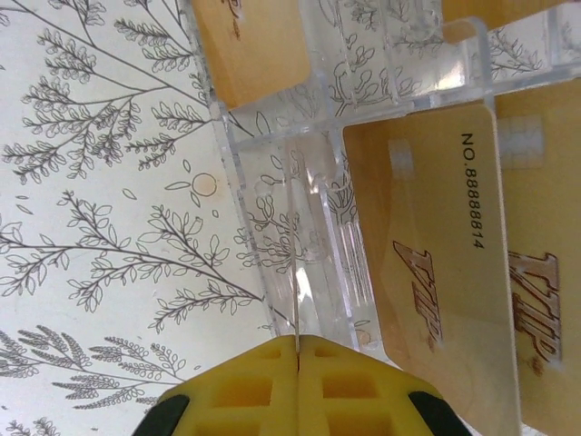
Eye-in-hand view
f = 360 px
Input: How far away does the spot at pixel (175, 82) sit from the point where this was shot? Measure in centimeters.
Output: Roughly 12.5 cm.
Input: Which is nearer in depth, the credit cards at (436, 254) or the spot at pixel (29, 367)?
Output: The credit cards at (436, 254) is nearer the lens.
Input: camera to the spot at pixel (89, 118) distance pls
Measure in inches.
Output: Close to 4.9 in.
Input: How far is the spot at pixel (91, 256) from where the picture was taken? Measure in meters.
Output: 0.135 m or so.
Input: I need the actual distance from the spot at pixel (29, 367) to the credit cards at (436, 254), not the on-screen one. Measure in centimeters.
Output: They're about 16.0 cm apart.
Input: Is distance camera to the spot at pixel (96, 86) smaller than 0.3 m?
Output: yes
